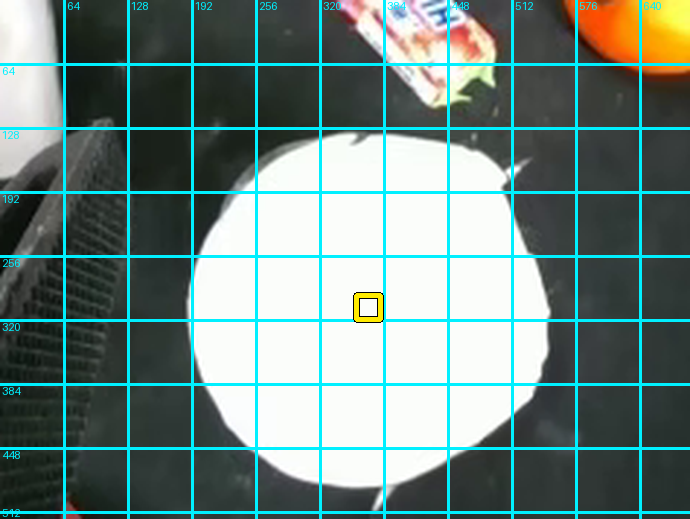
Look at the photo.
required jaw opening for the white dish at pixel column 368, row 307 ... 0.10 m.
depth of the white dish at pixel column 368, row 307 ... 0.27 m.
